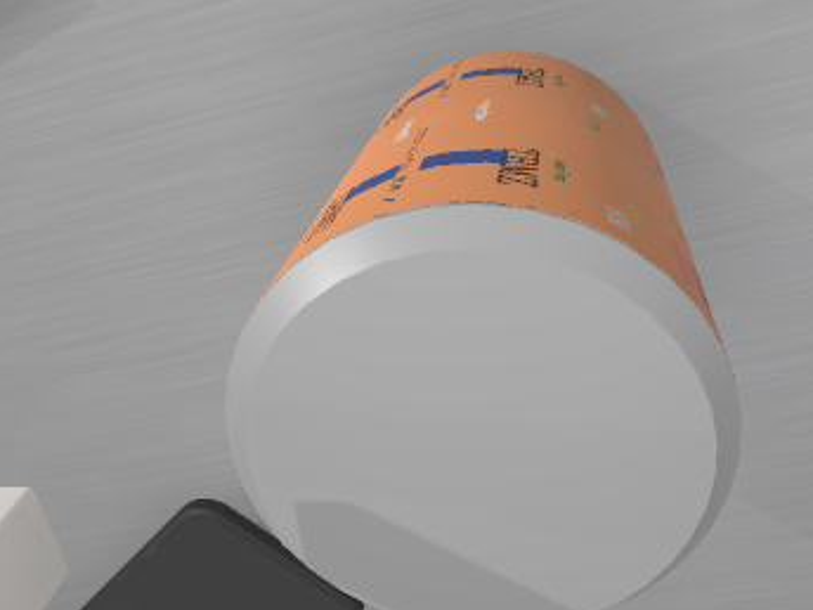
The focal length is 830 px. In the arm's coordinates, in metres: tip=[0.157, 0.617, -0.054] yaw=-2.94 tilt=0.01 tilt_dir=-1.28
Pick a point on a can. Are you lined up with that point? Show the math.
Can: pixel (490, 362)
Going straight down, the gripper lands at: (492, 436)
Offset right in the image ≈ 0.000 m
Offset up in the image ≈ 0.011 m
Image right, in the arm's axes = (cos(yaw), sin(yaw)) = (cos(-2.94), sin(-2.94)) = (-0.980, -0.200)
Image up, in the arm's axes = (-sin(yaw), cos(yaw)) = (0.200, -0.980)
Move = offset right × image right + offset up × image up = 0.000 × (-0.980, -0.200) + 0.011 × (0.200, -0.980) = (0.002, -0.011) m
New position = tip + move = (0.157, 0.617) + (0.002, -0.011) = (0.159, 0.606) m
Distance to move = √(0.002² + (-0.011)²) = 0.011 m
Lined up (within 0.02 m)? 0.011 < 0.02, so yes
